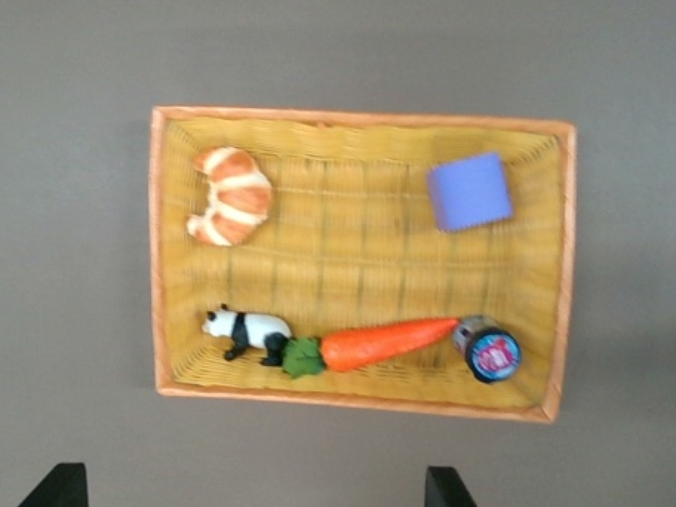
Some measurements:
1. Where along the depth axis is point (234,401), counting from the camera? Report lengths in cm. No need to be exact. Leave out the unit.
62
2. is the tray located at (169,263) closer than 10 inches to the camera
No
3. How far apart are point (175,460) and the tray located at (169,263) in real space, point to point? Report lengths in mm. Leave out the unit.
234
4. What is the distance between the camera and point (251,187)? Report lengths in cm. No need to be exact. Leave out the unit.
56
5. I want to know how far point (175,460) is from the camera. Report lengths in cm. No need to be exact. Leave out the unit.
63
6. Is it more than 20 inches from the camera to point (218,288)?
Yes
